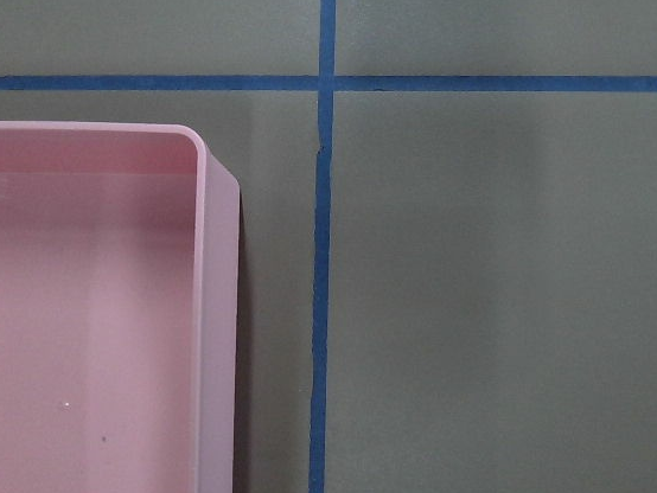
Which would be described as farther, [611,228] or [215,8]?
[215,8]

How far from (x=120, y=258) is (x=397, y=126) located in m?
0.204

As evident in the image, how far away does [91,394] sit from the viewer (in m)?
0.370

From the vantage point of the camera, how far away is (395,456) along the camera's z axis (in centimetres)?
35.8

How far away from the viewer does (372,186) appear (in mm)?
360

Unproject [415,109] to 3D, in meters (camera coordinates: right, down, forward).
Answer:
(0.058, -0.090, 0.358)

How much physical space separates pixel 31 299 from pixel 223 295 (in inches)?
5.93

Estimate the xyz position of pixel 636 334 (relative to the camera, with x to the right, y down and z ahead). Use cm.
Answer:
(19.7, 5.7, 34.5)

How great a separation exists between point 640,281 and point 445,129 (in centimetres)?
15.9

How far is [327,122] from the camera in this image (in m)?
0.362

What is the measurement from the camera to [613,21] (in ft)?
1.138

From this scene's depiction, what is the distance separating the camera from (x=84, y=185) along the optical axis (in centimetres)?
37.3

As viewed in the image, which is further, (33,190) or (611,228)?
(33,190)

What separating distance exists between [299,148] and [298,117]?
0.068 ft

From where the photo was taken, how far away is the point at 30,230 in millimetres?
375

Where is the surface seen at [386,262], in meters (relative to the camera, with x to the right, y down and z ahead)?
(0.038, 0.010, 0.359)

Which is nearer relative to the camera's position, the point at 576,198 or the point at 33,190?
the point at 576,198

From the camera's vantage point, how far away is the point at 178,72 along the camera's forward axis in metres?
0.371

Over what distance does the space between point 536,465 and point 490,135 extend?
0.704 ft

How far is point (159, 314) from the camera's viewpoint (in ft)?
1.205

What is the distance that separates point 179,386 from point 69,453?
0.085 meters
